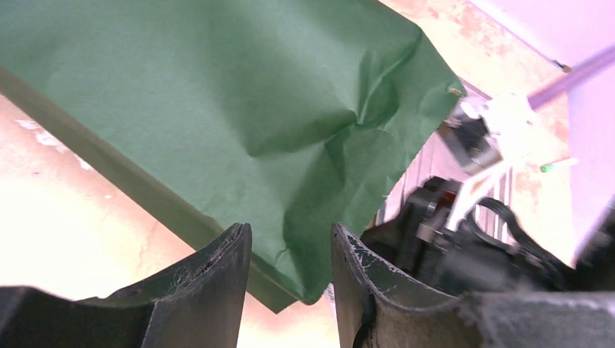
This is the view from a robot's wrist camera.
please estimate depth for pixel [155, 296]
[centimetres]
6.8
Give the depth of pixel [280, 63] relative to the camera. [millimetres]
223
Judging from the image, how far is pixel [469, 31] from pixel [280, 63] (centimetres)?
50.2
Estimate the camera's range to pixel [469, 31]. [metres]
0.580
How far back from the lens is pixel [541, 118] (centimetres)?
64.0
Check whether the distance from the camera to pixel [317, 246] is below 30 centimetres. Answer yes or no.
Yes
